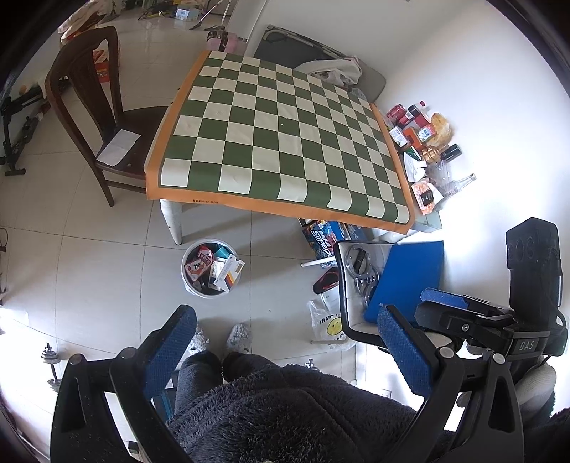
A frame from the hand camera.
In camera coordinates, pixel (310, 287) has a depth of 130.6 cm.
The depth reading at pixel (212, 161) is 43.7 cm.
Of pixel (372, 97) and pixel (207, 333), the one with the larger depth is pixel (372, 97).
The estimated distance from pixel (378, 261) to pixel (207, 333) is 92.1 cm.
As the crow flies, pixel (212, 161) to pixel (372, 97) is 160.6 cm.
